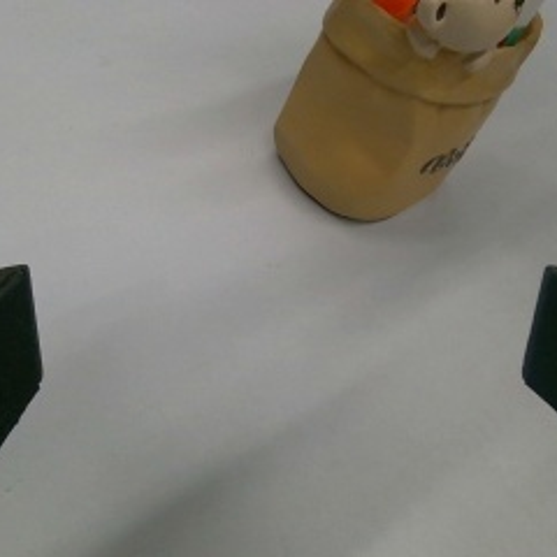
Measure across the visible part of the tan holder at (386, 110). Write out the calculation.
Actual size ≈ 6.8 cm
Edge pixels: (319, 42), (473, 138)
Apparent size = √((473 − 319)² + (138 − 42)²) = 181 px
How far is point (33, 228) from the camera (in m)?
0.18
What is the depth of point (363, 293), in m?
0.19
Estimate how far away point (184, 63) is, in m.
0.25
